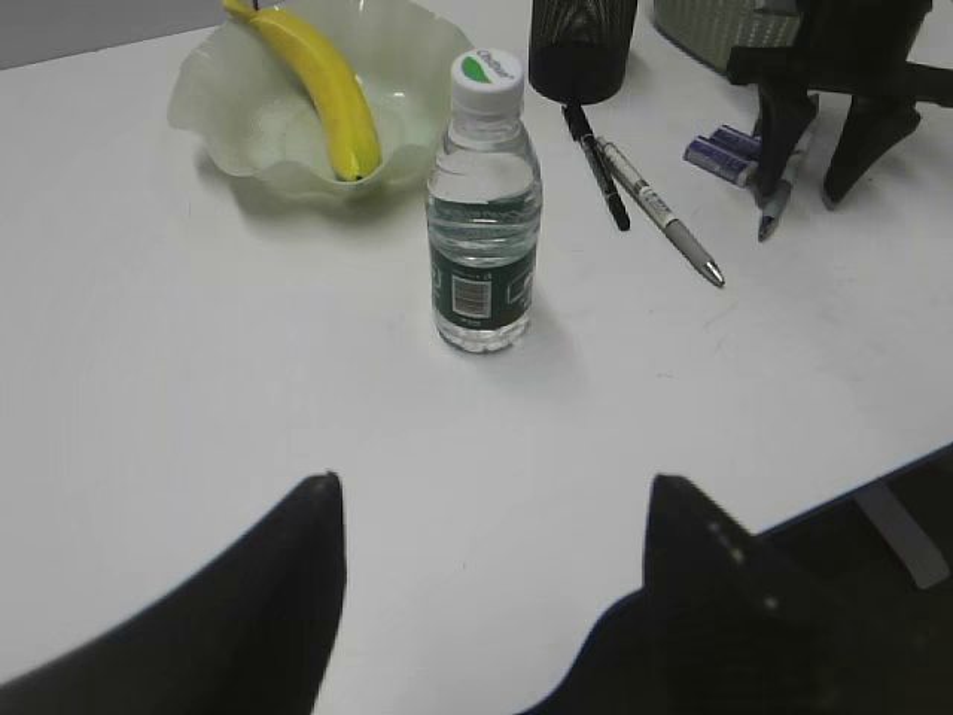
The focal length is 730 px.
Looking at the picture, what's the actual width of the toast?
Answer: I'd need a view that shows the toast, and this one doesn't.
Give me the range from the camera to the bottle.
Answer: 344 millimeters.
